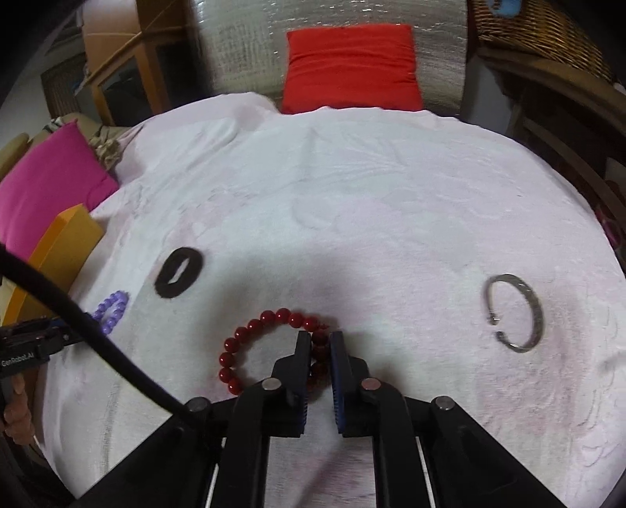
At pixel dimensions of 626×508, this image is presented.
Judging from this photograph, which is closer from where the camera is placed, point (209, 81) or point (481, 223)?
point (481, 223)

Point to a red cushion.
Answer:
(350, 67)

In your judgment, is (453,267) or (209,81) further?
(209,81)

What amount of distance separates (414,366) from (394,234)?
0.100 m

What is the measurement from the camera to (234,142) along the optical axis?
0.371 meters

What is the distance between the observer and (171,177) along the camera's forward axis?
1.027ft

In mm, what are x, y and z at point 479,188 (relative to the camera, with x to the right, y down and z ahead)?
(184, -98, 213)

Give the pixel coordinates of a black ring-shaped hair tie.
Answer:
(178, 274)

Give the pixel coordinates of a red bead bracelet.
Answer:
(270, 344)

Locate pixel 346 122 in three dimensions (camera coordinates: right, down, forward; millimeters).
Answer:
(54, -274, 367)

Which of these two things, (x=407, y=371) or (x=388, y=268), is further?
(x=388, y=268)

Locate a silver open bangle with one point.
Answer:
[515,313]

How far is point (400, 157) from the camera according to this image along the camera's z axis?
10.07 inches

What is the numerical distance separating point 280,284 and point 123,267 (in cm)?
19.6

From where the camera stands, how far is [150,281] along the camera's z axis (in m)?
0.180

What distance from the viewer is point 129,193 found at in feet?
1.022

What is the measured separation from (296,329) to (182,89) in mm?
1055

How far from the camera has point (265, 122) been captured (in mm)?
440

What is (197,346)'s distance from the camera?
13.9 cm

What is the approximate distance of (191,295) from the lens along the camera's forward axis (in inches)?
6.46

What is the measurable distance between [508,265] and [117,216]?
485 mm
